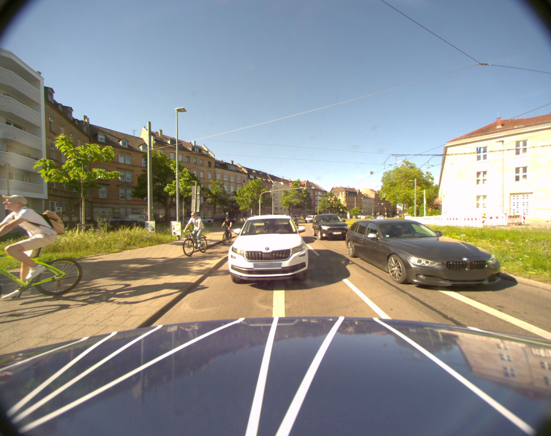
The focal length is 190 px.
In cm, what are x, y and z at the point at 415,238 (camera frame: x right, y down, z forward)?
(386, 51, 538)

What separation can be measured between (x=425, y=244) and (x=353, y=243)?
213 cm

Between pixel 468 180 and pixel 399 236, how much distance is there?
34716 mm

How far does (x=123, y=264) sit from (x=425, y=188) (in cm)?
6806

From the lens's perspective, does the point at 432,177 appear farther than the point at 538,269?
Yes

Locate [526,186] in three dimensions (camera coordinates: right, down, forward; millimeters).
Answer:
(33251, -4503, 25731)

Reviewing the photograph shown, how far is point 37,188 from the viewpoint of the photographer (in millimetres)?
22516

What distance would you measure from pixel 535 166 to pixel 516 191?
3.54m

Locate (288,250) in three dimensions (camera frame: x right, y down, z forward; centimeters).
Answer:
(25, 65, 420)

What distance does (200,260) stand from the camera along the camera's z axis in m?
7.54

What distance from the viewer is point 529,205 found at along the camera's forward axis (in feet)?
84.7

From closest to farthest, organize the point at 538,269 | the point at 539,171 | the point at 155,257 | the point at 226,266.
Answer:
the point at 226,266, the point at 538,269, the point at 155,257, the point at 539,171

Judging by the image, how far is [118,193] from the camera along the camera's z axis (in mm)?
38672

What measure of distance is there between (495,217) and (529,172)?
14784 millimetres

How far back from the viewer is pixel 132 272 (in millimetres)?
5760

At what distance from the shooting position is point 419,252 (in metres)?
4.13

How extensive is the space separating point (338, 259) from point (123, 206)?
46.4 m

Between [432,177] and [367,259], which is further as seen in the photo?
[432,177]

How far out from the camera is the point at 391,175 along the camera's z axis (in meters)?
58.7

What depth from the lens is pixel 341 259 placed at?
24.7 ft

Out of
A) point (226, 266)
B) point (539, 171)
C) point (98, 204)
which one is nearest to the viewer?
point (226, 266)

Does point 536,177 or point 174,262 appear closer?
point 174,262

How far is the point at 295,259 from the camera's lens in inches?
168
